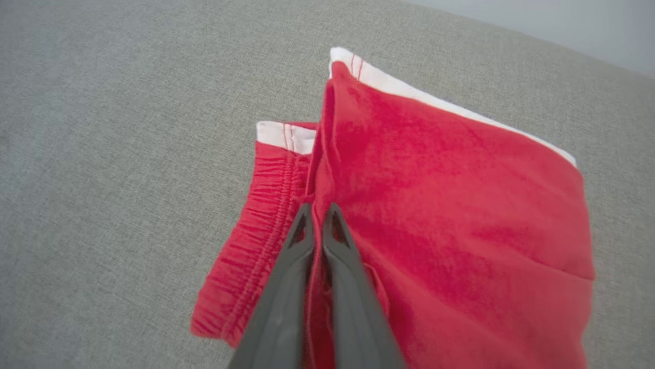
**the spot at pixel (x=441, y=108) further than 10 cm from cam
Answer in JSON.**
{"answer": true}

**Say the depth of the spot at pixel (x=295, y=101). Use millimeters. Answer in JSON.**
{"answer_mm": 169}

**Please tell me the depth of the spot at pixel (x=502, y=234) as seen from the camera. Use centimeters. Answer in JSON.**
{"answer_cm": 13.2}

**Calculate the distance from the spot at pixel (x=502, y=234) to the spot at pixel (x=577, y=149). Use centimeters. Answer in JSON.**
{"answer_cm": 8.8}

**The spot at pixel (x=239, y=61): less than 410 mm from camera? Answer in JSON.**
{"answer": true}

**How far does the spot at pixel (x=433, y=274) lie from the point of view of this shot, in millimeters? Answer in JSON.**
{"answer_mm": 125}

